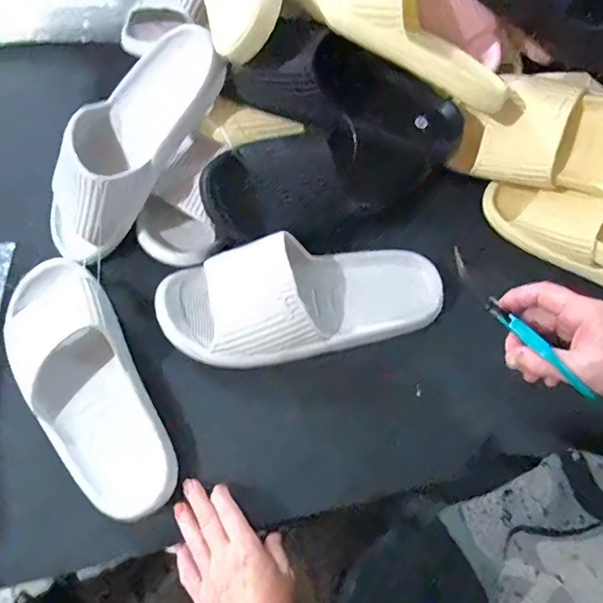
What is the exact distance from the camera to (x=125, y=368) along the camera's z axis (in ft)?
1.58

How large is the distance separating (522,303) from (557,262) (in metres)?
0.20

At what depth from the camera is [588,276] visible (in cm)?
54.1

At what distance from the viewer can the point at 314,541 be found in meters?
0.45

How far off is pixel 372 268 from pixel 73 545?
1.402 ft

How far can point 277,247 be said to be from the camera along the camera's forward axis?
479mm

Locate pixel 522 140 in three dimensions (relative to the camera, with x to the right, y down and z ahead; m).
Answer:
(0.227, -0.165, 0.506)

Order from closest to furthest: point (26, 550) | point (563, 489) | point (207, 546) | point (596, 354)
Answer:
point (563, 489) → point (596, 354) → point (207, 546) → point (26, 550)

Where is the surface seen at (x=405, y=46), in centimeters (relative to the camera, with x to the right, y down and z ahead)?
(9.4, -23.1, 44.7)

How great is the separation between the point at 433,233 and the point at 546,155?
0.14 m

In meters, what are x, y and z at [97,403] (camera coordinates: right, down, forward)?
(-0.196, 0.097, 0.474)

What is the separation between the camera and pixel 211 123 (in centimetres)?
51.0

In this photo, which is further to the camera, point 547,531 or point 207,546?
point 207,546

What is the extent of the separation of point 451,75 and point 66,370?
471mm

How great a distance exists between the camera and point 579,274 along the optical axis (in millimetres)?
543

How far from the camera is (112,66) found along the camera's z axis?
2.271 ft

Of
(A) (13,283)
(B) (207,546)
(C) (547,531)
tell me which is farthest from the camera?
(A) (13,283)

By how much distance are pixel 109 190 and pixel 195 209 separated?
9.1 cm

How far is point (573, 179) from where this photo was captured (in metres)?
0.51

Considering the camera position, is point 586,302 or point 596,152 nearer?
point 586,302

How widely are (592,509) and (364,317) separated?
0.906 feet

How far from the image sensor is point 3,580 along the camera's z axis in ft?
1.52

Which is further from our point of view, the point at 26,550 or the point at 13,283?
the point at 13,283
